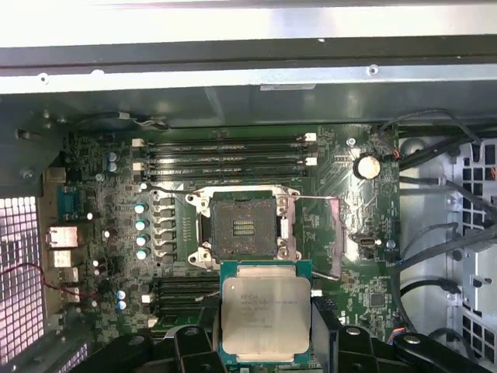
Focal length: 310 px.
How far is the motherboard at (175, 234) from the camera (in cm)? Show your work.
Real span ≈ 30.0 cm
Edges: (51, 237), (399, 231)
Span in the image = √((399 - 51)² + (237 - 231)²) = 348 px
Distance = focal length · real span / span in the image = 310 · 30.0 / 348 = 26.7 cm
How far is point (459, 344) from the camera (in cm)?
29.6
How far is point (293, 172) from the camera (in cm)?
27.7
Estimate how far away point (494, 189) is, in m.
0.250
